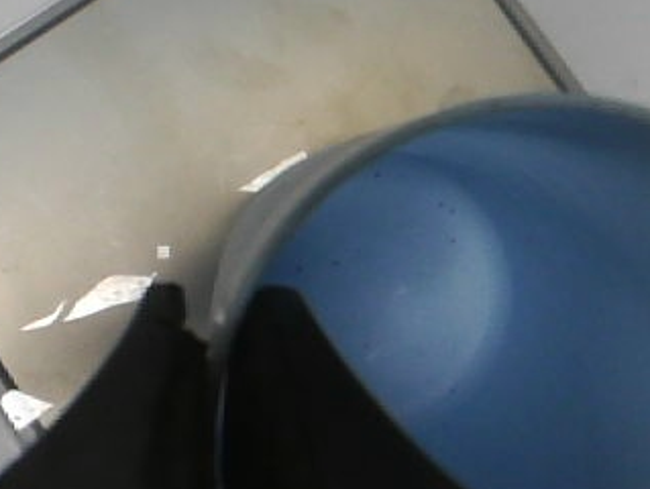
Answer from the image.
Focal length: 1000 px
Would the scale at (192, 96) be more than 110 mm from the camera in this shot?

yes

The point at (420, 72) or the cup at (577, 341): which one is farther away from the camera?

point at (420, 72)

From the camera, how far is the point at (416, 465)? Measure in millimetres.

83

Which has the lower depth value, the point at (428, 131) or the point at (104, 327)?

point at (428, 131)

Of the two, the point at (540, 192) and the point at (298, 19), which is closest to the camera?

point at (540, 192)

Please tell me the depth of the point at (528, 276) as seen from the camera. Measure in millimetres.

180

